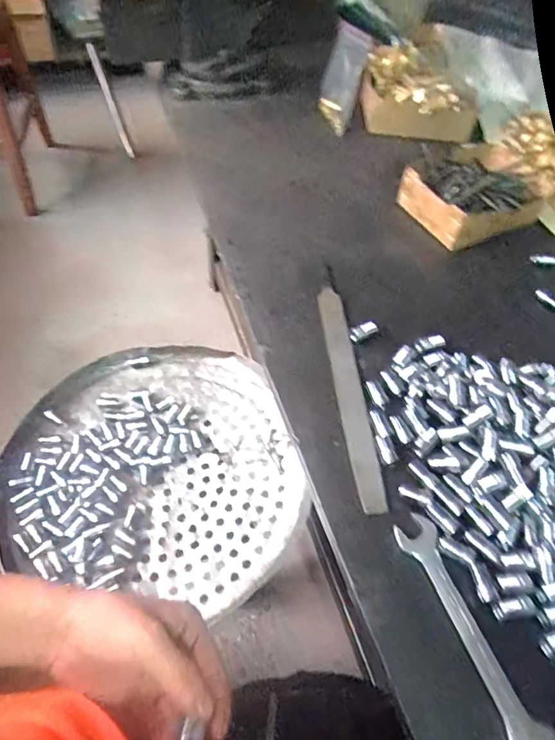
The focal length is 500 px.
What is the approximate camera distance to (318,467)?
17.77 inches

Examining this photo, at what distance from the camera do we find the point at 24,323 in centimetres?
136.9

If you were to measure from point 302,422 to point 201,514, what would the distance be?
0.734ft

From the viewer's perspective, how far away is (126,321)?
1.376 metres

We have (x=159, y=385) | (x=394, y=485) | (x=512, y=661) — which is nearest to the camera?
(x=512, y=661)

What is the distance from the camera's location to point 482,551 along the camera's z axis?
388 millimetres

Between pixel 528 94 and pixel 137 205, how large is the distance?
104.7 centimetres

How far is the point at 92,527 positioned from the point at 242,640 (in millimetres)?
439

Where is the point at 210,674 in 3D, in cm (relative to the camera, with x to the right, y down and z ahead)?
(-4.2, 19.2, 31.1)

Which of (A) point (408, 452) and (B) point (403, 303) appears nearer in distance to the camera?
(A) point (408, 452)

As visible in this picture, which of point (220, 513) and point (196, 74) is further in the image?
point (196, 74)

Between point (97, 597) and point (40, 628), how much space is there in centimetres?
3.6

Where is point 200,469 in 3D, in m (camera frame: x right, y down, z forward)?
(-0.103, 0.133, 0.658)

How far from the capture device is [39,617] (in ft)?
0.991

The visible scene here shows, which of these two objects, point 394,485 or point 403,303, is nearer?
point 394,485

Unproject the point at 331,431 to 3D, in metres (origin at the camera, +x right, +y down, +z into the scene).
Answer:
(0.050, 0.057, 0.459)

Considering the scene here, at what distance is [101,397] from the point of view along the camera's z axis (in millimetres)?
710

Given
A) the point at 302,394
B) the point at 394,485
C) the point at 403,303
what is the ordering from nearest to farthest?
the point at 394,485
the point at 302,394
the point at 403,303

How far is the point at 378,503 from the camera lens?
16.40 inches

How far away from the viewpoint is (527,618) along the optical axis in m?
0.366

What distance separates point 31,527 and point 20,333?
3.062ft

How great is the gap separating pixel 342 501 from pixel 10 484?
1.410 feet

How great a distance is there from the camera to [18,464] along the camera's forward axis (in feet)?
2.075
